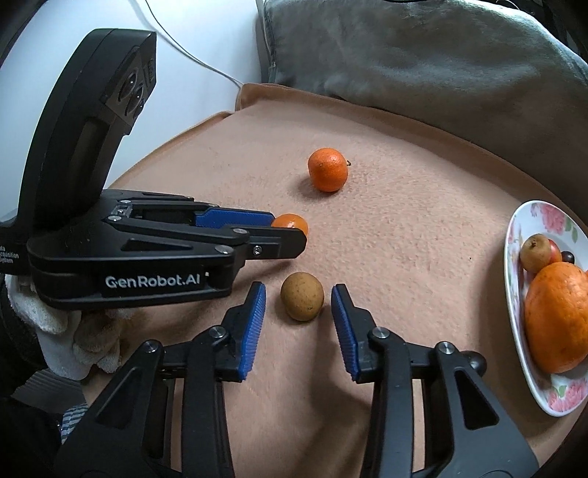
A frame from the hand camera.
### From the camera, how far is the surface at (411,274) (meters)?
0.131m

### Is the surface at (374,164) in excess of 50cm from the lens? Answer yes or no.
no

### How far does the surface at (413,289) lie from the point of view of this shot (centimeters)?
12.5cm

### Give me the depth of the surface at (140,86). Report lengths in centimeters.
7.9cm

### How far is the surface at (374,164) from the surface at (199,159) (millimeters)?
210mm

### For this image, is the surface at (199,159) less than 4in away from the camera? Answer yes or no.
no

